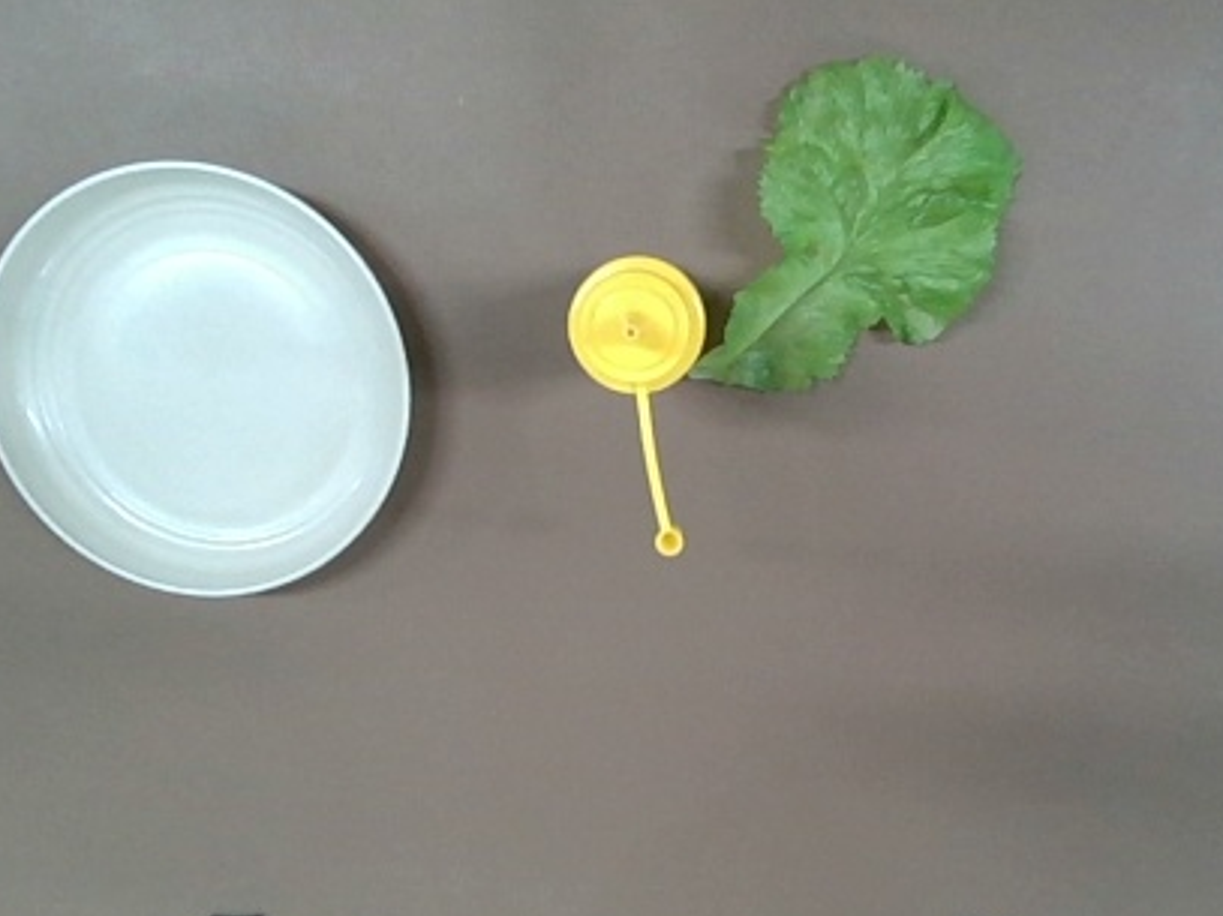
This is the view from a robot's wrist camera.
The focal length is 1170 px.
Teleop here, how wide is the leaf at (884, 175) so I can set the jaws? Tell me briefly. -> The leaf at (884, 175) is roughly 104 mm across.
